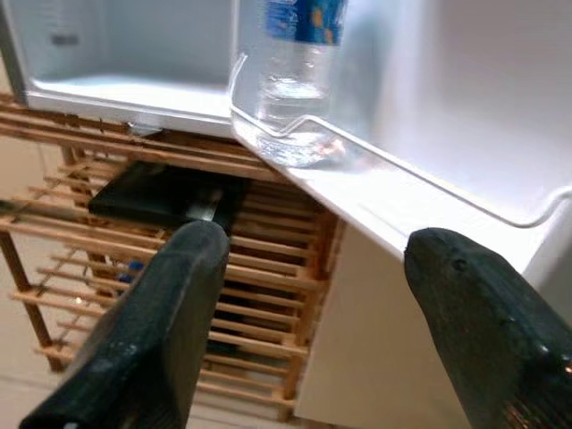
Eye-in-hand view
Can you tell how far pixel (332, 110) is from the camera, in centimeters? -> 29.6
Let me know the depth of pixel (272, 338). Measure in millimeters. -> 728
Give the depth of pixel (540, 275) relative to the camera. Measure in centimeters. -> 16.8
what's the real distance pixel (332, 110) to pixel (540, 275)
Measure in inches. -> 7.4
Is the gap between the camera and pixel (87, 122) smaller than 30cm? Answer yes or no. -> No.
